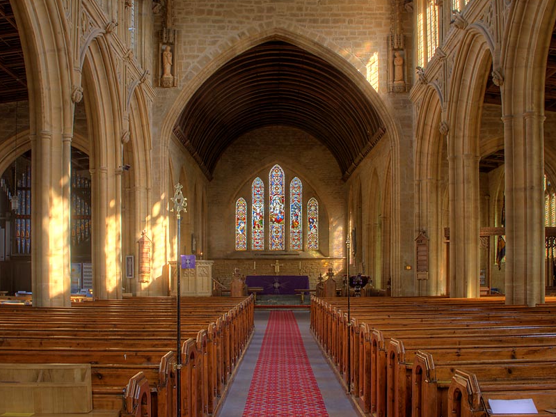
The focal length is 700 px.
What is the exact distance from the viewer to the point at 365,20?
1945 cm

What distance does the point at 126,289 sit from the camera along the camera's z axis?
1836 cm

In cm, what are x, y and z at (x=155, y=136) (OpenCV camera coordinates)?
(-337, -197, 1918)

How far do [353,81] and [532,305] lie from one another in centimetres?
1016

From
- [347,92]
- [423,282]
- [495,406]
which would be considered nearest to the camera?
[495,406]

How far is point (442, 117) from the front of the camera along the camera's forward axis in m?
15.6

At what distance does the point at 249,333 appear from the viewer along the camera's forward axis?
14.1 meters

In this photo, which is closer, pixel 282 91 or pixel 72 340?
pixel 72 340

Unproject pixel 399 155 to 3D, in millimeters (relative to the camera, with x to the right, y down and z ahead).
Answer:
(3339, -1452, 19195)

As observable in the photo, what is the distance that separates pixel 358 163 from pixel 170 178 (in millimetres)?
8760

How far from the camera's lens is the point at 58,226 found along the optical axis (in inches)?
449

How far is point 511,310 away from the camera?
963cm

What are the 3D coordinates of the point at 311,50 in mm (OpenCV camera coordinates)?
(933, -4418, 19517)

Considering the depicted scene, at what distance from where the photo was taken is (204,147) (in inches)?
1100

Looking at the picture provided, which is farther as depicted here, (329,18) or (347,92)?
(347,92)

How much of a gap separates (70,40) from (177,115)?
25.0ft

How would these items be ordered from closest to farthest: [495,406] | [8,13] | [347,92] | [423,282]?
[495,406], [8,13], [423,282], [347,92]

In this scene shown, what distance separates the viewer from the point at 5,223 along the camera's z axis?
23722 mm

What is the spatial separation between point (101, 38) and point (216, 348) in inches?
344

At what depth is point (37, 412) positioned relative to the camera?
3.17 m

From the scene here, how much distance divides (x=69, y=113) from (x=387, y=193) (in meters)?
13.4

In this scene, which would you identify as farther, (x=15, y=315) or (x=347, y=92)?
(x=347, y=92)

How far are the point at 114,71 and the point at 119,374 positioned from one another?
1157 cm
